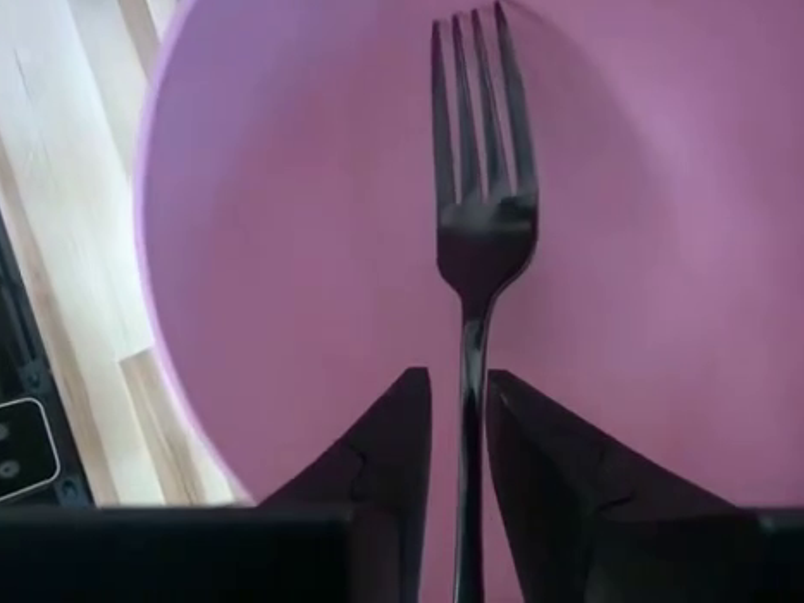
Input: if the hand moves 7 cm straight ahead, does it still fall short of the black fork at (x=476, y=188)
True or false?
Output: false
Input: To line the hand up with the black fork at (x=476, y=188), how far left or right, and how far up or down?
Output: right: 0.5 cm, up: 3.4 cm
